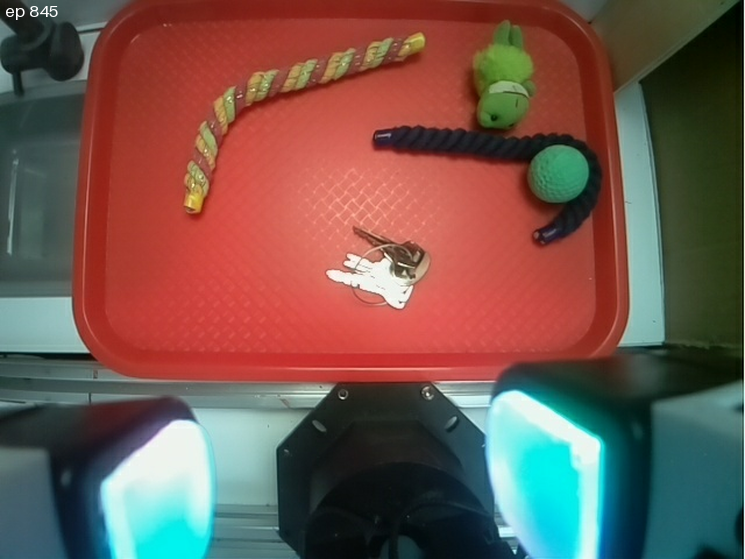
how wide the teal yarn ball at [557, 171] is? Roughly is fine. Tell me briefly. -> About 42 mm across.
